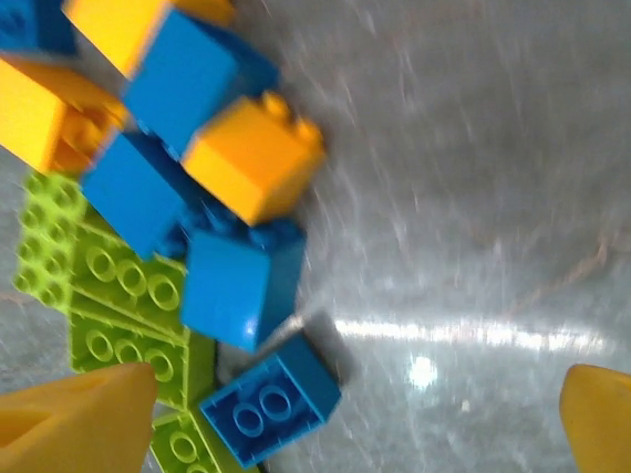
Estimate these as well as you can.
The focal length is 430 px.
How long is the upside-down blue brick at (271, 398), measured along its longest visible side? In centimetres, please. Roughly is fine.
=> 5
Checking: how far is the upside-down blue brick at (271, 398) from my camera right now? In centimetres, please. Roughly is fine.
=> 17
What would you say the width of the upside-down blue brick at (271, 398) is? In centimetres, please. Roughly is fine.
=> 3
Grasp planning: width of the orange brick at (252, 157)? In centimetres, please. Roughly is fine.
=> 4
